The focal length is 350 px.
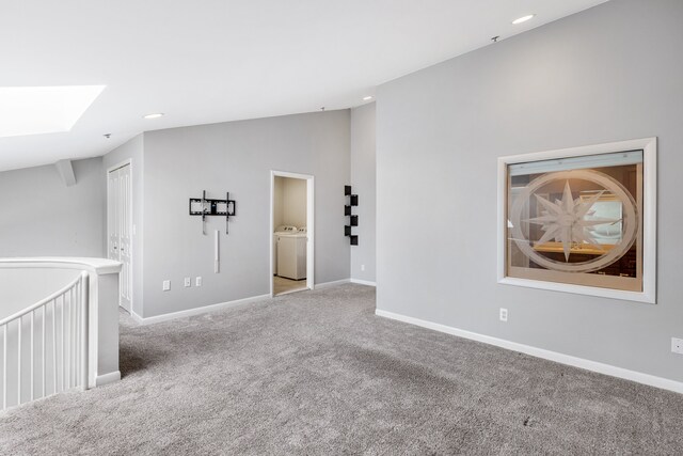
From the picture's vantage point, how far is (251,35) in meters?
2.19

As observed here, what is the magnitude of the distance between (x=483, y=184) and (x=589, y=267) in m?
1.15

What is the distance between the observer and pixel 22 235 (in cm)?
507

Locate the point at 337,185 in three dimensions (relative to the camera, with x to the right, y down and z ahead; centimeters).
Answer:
(-7, -78, 642)

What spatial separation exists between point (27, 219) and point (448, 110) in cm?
592

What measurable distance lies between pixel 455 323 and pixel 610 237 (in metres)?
1.60

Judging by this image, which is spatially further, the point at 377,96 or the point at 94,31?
the point at 377,96

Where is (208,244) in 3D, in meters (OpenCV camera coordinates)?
(-1.75, 0.21, 4.64)

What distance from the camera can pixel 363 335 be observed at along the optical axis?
3.72 meters

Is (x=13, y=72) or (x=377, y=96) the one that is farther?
(x=377, y=96)

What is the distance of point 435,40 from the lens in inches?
124

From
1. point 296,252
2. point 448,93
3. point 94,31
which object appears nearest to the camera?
point 94,31

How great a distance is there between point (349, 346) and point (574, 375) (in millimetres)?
1871

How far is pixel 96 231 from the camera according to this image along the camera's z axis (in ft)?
18.4

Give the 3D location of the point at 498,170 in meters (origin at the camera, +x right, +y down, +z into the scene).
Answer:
(1.50, -0.55, 3.37)

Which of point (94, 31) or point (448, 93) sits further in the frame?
point (448, 93)

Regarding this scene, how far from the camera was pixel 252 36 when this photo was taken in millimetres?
2211

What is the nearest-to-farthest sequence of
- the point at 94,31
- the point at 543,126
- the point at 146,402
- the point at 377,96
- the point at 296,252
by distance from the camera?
the point at 94,31 → the point at 146,402 → the point at 543,126 → the point at 377,96 → the point at 296,252

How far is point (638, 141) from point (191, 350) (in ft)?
13.4

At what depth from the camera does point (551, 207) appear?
124 inches

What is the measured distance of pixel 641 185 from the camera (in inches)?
105

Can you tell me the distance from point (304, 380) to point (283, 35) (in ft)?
8.05

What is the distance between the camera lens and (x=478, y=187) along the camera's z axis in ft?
11.6
